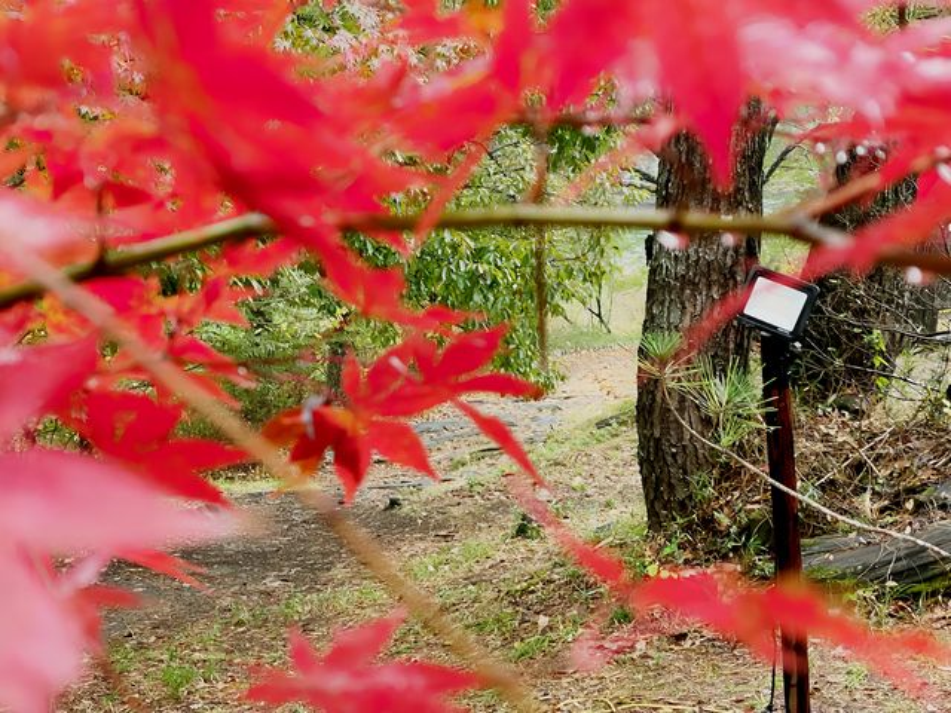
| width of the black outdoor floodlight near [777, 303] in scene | 0.6 feet |
